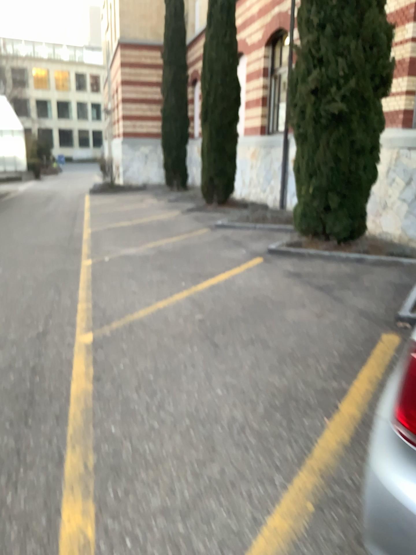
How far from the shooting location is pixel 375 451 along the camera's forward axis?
4.49 feet

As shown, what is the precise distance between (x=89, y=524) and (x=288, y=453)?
3.42ft

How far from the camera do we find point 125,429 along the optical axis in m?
2.66

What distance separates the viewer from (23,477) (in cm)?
229

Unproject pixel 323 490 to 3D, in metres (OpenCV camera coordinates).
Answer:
(0.53, 1.00, 2.15)

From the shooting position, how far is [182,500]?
211 centimetres

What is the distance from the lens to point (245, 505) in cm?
208

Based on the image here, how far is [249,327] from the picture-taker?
14.1 ft

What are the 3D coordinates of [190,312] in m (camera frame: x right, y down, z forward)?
(-0.17, 0.41, 4.73)

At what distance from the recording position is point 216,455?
2.42 meters

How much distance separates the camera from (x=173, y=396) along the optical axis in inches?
119

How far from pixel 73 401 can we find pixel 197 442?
36.0 inches

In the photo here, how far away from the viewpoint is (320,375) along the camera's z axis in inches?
131

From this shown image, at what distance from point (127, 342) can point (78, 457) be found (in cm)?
160

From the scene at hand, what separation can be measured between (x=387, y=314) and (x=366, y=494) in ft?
11.5

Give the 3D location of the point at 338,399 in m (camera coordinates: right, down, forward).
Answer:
(0.83, 0.81, 2.97)

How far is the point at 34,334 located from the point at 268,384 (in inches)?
86.8

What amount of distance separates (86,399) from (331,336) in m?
2.17
